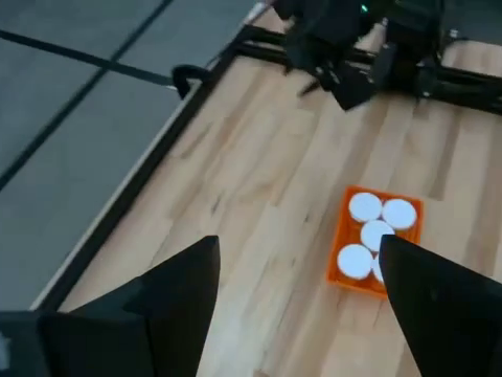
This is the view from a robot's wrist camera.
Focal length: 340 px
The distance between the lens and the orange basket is 17.8 inches.
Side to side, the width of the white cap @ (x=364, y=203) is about 1.8 inches.
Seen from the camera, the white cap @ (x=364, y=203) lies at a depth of 19.0 inches.
